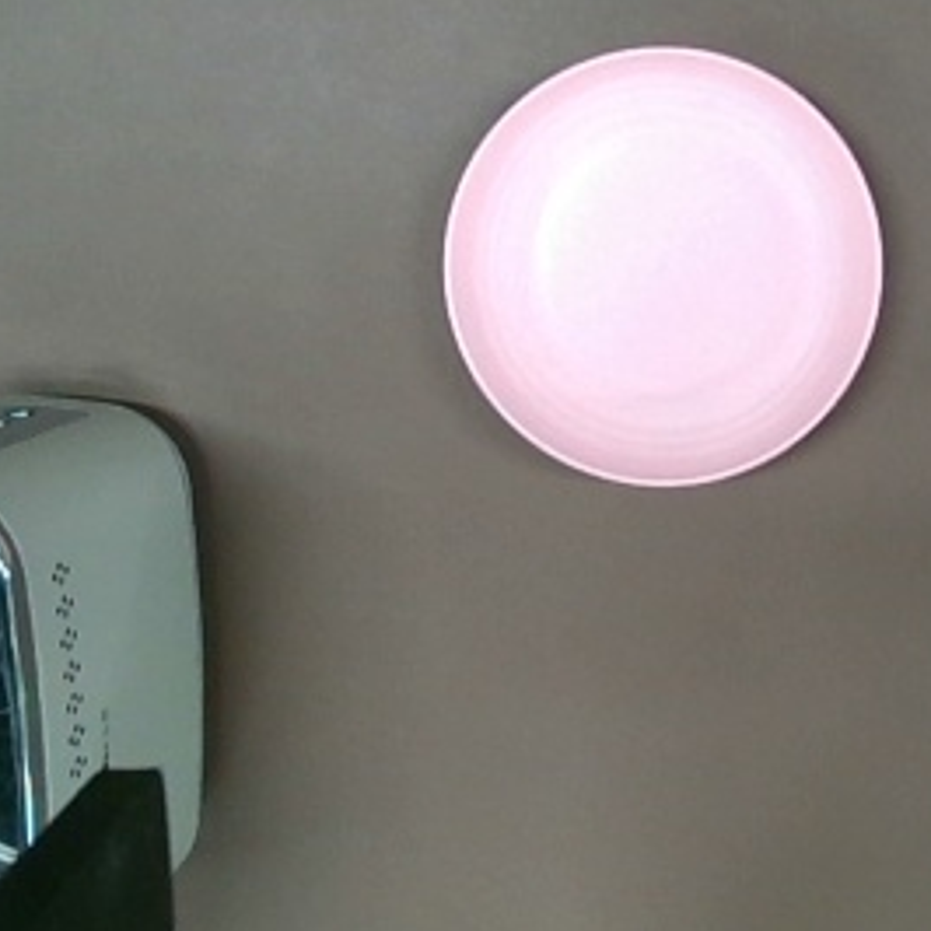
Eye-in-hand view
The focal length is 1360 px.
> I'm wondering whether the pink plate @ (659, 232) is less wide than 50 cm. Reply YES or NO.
YES
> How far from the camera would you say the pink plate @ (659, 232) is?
About 62.5 cm.
